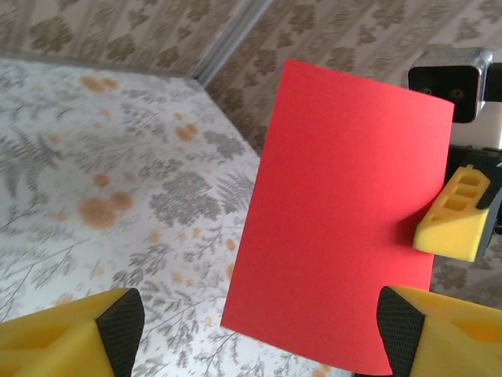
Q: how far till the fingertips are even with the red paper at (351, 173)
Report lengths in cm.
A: 8.1cm
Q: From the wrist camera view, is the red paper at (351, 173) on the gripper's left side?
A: no
